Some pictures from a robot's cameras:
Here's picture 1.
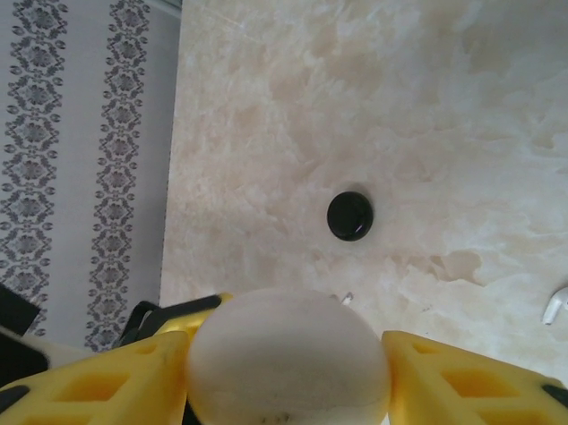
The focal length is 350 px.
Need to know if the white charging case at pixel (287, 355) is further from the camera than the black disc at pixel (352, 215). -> no
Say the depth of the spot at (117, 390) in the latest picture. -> I'd estimate 2.7 inches.
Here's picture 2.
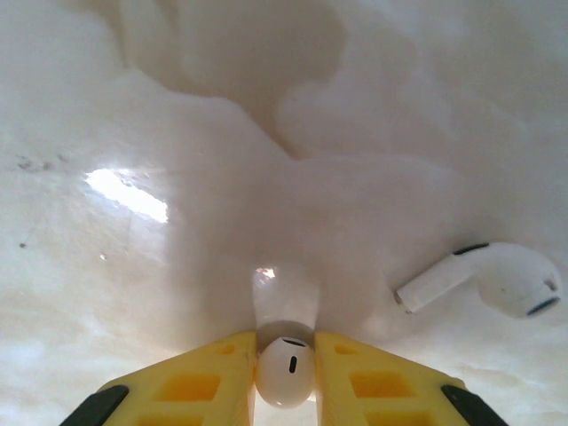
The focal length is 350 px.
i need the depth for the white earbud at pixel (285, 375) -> It's about 3.4 inches away.
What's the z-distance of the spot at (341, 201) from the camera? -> Roughly 2.9 inches from the viewpoint.
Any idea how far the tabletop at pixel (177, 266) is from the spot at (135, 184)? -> That's roughly 0.8 inches.
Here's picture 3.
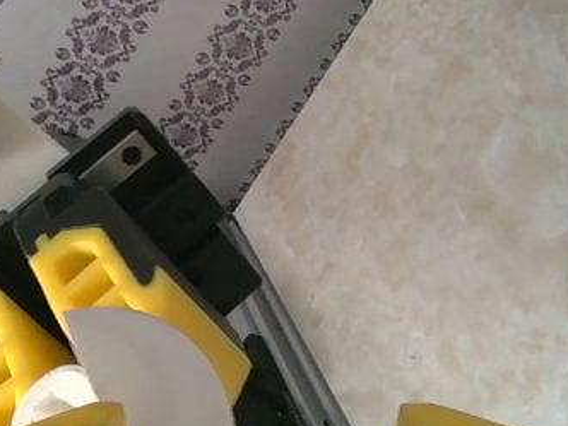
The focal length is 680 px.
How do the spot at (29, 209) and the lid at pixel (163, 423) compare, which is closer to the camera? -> Should be the lid at pixel (163, 423).
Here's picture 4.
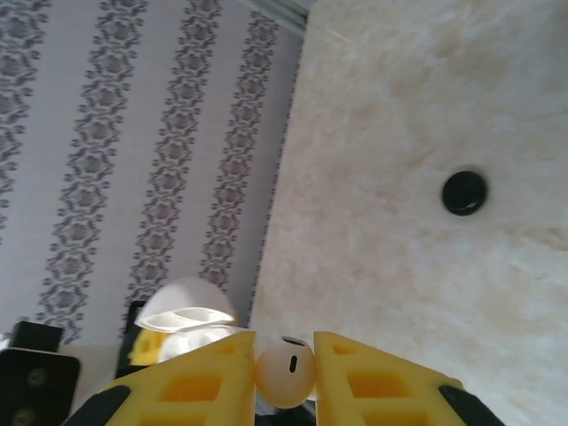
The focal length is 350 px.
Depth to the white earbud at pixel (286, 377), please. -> About 3.5 inches.
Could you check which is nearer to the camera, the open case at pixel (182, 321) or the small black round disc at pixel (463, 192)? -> The open case sits closer.
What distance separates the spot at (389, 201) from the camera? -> I'd say 18.7 inches.
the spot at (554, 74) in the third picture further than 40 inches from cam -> no
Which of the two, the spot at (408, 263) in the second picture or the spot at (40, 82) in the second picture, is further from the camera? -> The spot at (408, 263) in the second picture is the more distant one.
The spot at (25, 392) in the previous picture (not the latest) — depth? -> Approximately 5.5 inches.
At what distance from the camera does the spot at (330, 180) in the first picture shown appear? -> The camera is 15.0 inches from the spot at (330, 180) in the first picture shown.
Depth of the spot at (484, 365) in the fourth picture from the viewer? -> The depth is 13.4 inches.
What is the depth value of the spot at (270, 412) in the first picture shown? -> Close to 3.0 inches.
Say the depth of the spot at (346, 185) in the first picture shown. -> Close to 14.4 inches.
